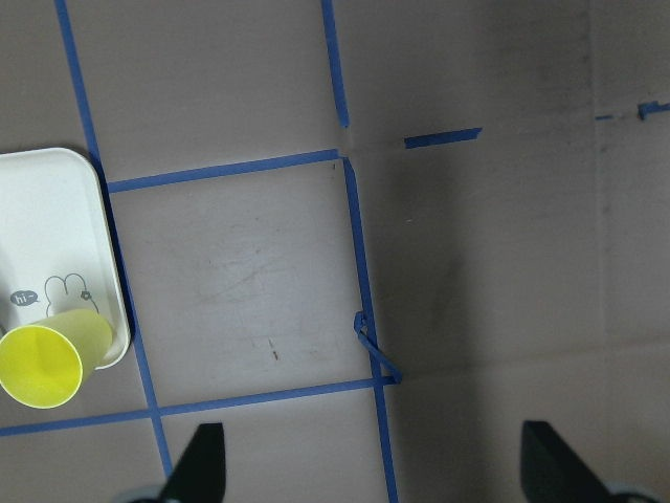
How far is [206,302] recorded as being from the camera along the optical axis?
1.625 feet

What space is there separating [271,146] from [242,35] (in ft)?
0.337

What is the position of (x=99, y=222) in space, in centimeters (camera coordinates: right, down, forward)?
(-23.4, -2.8, 47.4)

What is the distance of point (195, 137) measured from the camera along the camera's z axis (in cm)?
46.3

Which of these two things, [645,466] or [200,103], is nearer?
[200,103]

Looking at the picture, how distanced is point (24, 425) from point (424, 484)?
44.1 centimetres

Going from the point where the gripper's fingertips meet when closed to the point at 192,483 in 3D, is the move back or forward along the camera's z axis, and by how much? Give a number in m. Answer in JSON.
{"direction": "back", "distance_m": 0.047}

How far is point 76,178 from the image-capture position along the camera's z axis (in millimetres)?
467

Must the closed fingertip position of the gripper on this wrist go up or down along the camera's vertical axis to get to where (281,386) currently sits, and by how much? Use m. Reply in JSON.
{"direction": "down", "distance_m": 0.085}

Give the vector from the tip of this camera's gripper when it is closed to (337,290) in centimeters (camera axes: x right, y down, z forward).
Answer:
(-1.4, -1.8, 33.3)

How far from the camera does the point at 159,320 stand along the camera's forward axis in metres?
0.499

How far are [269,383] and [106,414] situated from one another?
0.591 ft

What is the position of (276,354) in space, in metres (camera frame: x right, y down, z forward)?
(-0.065, 0.108, 0.507)

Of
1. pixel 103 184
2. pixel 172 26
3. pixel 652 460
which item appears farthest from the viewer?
pixel 652 460

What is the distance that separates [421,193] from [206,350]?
0.895 feet

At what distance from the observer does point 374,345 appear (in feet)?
1.651

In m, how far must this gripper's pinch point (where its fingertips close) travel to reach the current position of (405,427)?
0.390

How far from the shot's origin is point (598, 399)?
1.697ft

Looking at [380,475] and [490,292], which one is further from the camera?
[380,475]

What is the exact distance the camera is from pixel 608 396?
0.517 meters

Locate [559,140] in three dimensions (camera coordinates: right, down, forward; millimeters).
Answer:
(211, -106, 465)

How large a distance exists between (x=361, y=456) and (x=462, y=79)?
0.403 metres

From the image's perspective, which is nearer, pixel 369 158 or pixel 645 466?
pixel 369 158

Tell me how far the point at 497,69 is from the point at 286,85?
0.198 m

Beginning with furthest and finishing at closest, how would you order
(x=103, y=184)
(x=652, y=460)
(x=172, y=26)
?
(x=652, y=460) > (x=103, y=184) > (x=172, y=26)

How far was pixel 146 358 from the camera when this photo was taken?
0.507m

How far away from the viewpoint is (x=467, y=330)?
50.2cm
